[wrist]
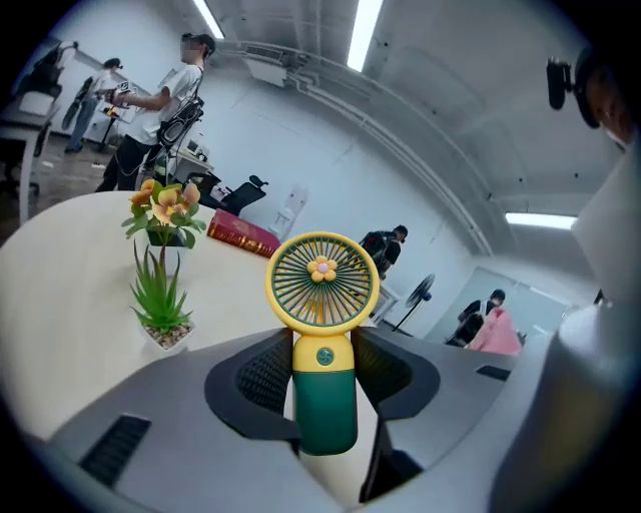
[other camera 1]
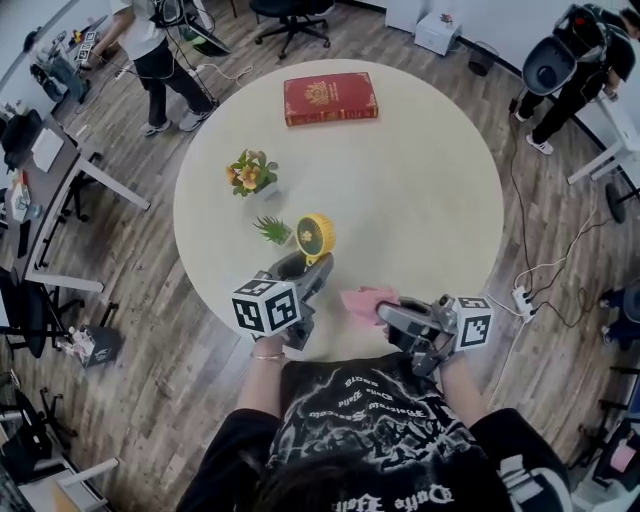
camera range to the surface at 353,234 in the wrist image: 2.79 m
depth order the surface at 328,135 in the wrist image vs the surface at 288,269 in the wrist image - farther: the surface at 328,135 in the wrist image
